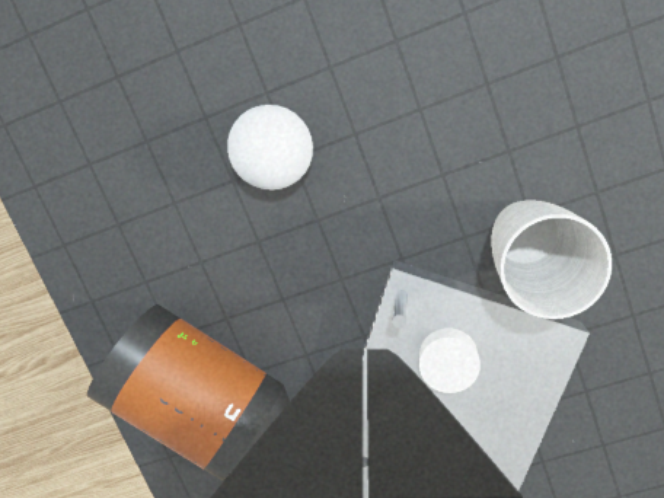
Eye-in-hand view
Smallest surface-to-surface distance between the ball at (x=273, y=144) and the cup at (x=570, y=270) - 10.0 centimetres
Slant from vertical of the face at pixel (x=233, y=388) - 30 degrees
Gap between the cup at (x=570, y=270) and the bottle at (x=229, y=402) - 13.6 centimetres
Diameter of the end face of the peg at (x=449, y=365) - 3.2 centimetres
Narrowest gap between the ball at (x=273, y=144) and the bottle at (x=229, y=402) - 8.8 centimetres
